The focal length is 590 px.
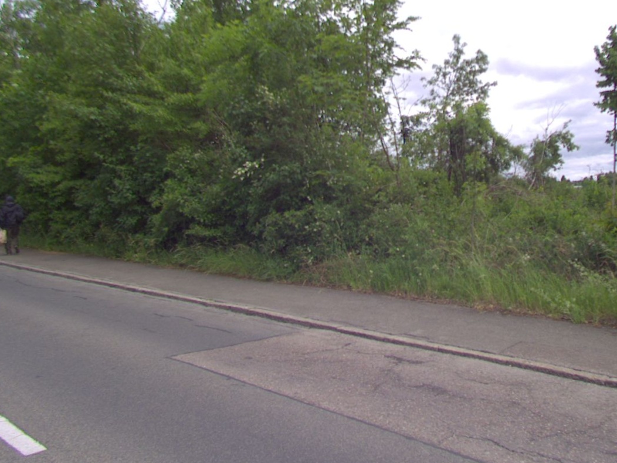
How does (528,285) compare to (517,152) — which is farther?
(517,152)

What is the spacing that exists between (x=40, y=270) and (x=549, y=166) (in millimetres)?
26934

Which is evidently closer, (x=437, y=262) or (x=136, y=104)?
(x=437, y=262)

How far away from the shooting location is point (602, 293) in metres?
7.64

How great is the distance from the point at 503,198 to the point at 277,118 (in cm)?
1049

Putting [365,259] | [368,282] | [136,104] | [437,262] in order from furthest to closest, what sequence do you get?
[136,104], [365,259], [368,282], [437,262]

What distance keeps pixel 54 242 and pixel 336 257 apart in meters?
12.3

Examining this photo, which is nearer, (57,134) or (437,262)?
(437,262)

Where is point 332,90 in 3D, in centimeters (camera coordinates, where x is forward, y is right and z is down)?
(1068, 46, -252)

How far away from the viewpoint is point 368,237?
1095 centimetres

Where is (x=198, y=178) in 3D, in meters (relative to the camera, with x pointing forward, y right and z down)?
(14.37, -2.55, -1.24)

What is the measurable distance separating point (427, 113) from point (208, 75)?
9.10 m

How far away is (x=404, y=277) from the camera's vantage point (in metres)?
9.24

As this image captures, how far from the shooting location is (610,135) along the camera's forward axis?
24.5 metres

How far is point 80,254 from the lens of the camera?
1804 cm

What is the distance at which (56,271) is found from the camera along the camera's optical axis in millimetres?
14969

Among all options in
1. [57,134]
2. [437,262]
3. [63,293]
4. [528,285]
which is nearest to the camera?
[528,285]

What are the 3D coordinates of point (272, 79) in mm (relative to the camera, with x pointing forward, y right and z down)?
(11948, -705, -3001)

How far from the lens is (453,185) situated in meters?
11.8

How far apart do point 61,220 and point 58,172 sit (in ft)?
4.82

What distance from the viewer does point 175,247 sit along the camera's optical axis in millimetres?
14905

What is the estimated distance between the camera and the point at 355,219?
11343 mm

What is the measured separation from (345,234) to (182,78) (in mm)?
6332
